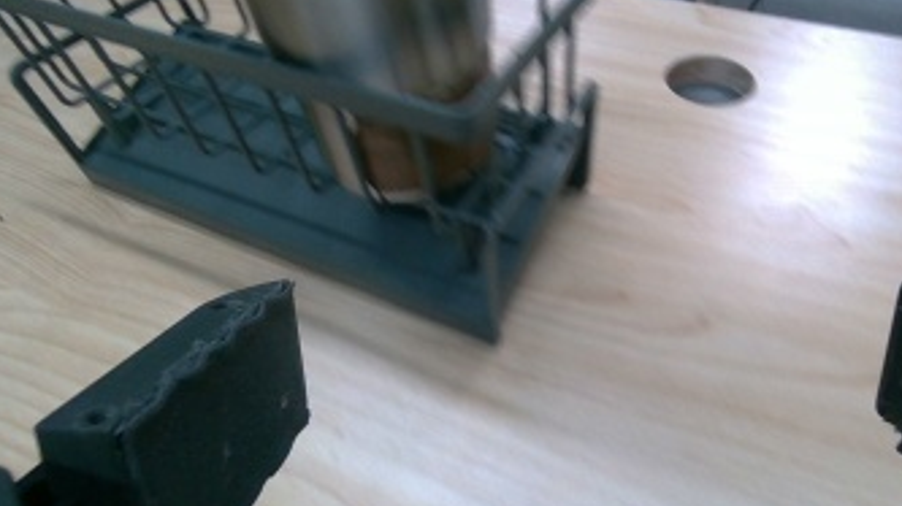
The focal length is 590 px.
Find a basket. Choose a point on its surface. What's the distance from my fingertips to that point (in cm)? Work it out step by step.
Where the fingertips would meet: pixel (587, 296), depth ≈ 11.2 cm
Basket: pixel (169, 131), depth ≈ 27.8 cm
Ahead = object depth - fingertip depth = 27.8 - 11.2 = 16.6 cm
Right of the fingertips ≈ -18.5 cm
Down from the fingertips ≈ -6.9 cm
Straight-line distance = √(ahead² + right² + down²) = √(16.6² + (-18.5)² + (-6.9)²) = 25.8 cm
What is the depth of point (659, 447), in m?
0.20
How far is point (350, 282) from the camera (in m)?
0.24
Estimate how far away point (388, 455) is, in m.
0.20
